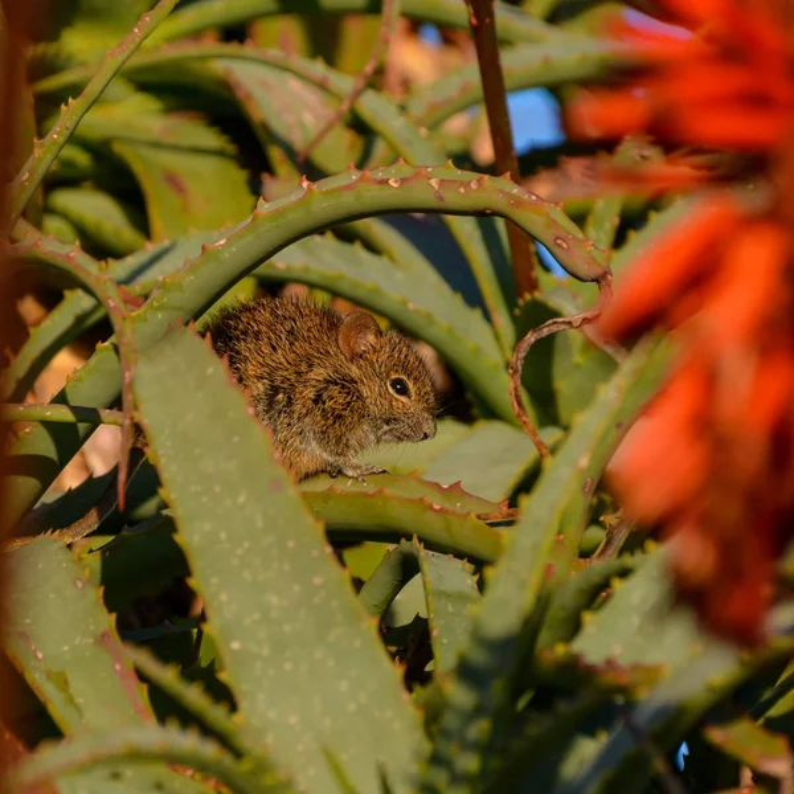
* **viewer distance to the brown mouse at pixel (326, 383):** 0.809 m
